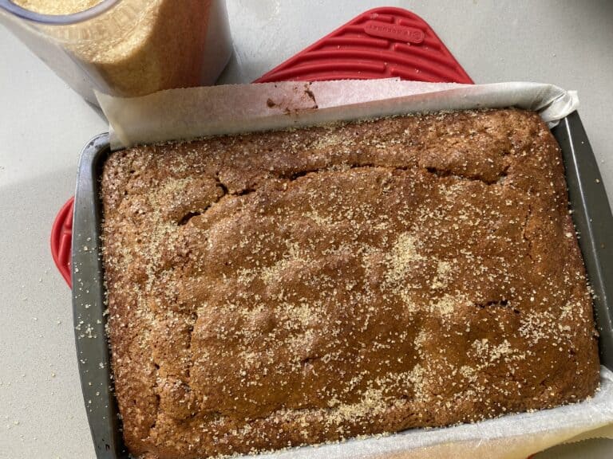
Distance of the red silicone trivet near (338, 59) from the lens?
The depth is 0.449 m.
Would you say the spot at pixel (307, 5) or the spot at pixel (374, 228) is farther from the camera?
Farther: the spot at pixel (307, 5)
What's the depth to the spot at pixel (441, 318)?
Roughly 0.388 m.
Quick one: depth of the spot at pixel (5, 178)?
Roughly 0.453 m from the viewpoint.
